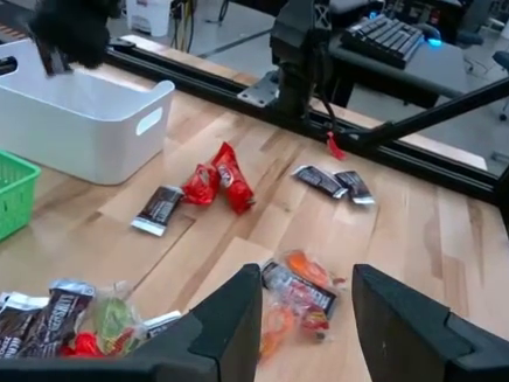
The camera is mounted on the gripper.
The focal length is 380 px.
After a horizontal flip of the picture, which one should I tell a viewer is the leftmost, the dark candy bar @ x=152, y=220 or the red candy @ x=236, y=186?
The red candy.
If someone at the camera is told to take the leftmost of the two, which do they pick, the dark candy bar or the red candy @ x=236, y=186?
The dark candy bar.
